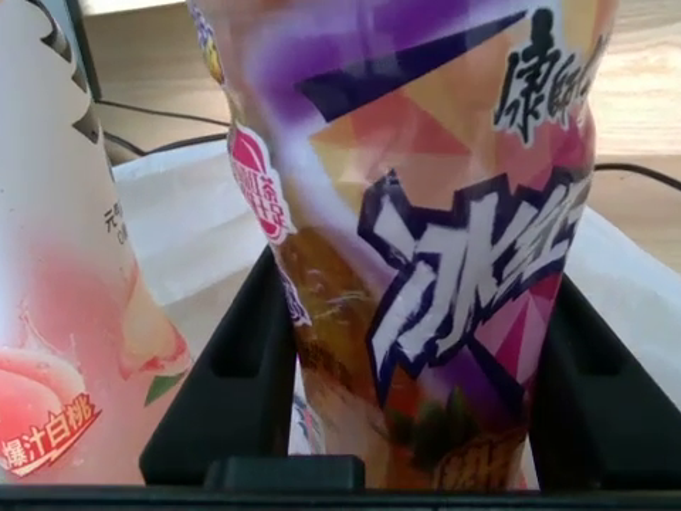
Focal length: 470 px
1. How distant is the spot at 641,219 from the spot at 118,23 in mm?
483 millimetres
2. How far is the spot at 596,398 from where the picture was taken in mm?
74 millimetres
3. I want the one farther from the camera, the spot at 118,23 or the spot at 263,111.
the spot at 118,23
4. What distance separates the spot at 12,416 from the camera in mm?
137 millimetres
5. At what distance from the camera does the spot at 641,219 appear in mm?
297 millimetres
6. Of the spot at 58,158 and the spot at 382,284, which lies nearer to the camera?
the spot at 382,284
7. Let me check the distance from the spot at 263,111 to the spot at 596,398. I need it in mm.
68 millimetres
